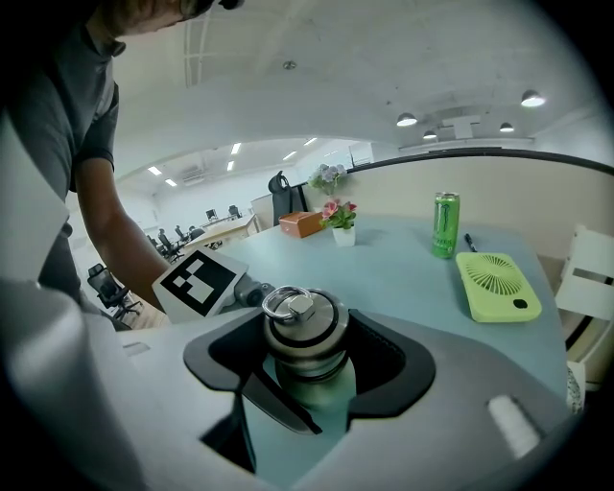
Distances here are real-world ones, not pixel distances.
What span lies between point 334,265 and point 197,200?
6.506 metres

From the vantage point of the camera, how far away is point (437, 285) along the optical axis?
206 mm

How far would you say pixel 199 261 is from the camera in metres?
0.118

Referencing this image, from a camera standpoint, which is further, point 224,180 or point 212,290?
point 224,180

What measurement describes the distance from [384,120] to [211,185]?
6.592 metres

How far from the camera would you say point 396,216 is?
1.985ft

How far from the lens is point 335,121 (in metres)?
2.872

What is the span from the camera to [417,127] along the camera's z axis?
3.834 meters

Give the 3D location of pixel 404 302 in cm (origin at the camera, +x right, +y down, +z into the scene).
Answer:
(16.0, 10.5, 20.4)

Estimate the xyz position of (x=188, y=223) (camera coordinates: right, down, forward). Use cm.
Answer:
(-470.8, -60.2, 472.0)

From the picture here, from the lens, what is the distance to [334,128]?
298.9 cm

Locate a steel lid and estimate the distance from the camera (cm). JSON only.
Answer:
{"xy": [299, 322], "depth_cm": 8.3}

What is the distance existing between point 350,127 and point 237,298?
4421 mm

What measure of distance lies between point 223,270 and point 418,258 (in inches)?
15.16

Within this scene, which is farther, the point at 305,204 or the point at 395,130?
the point at 395,130

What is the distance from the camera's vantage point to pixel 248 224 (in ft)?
5.468

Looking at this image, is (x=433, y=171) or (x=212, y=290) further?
(x=433, y=171)

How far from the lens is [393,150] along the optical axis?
458.7cm
